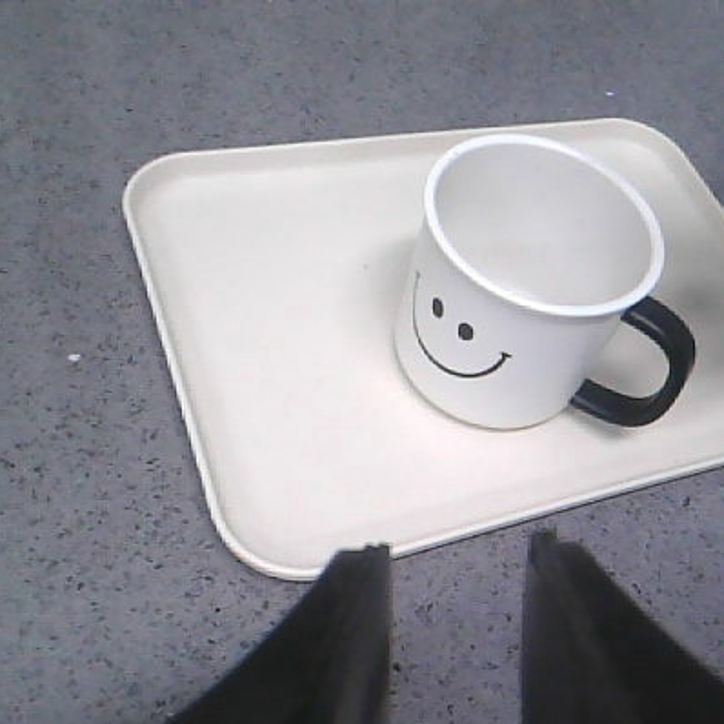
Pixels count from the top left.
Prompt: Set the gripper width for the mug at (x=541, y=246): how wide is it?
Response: 9.2 cm

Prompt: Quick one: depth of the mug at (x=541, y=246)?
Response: 38.5 cm

